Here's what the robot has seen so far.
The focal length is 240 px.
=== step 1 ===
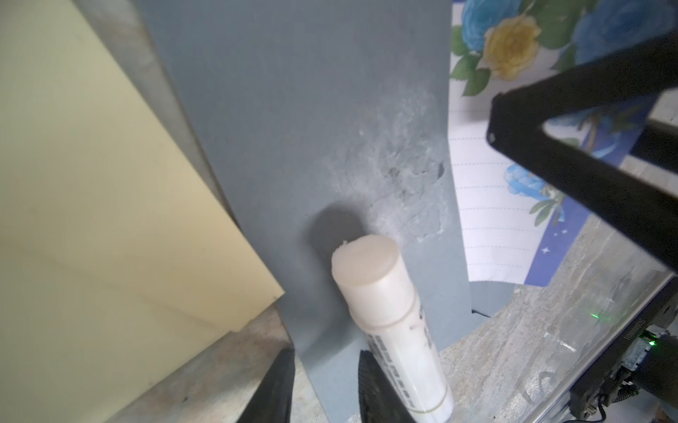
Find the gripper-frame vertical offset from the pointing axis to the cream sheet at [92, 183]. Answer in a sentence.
In gripper coordinates, the vertical delta from the gripper's pointing axis to the cream sheet at [92, 183] is 7.1cm up.
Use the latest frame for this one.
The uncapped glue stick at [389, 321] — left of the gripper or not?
no
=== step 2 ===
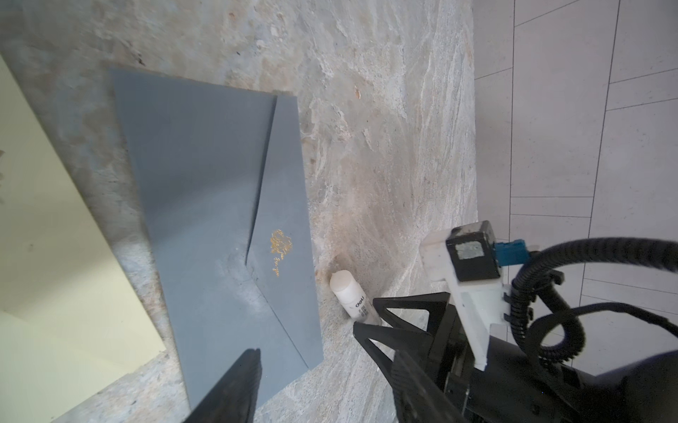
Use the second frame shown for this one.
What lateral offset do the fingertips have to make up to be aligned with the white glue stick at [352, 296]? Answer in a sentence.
Measured sideways from the fingers, the position of the white glue stick at [352, 296] is 2.6cm right.
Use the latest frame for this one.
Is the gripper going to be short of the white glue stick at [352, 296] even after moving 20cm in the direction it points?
no
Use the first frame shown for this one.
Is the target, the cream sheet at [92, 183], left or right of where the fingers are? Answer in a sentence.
The cream sheet at [92, 183] is positioned to the gripper's left.
